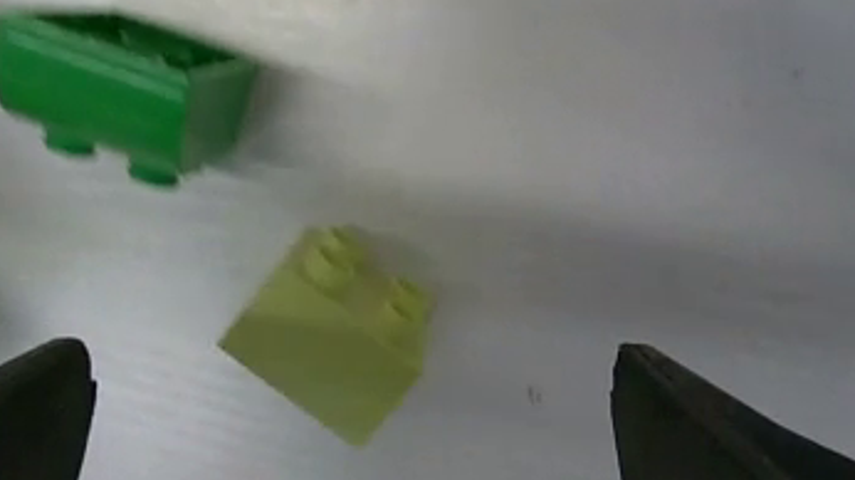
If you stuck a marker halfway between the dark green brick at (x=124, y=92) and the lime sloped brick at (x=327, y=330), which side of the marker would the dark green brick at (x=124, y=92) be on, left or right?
left
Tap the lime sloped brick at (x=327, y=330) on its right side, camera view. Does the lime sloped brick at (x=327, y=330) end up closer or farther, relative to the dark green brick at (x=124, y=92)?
closer
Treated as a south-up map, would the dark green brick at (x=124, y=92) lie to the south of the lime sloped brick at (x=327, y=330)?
yes
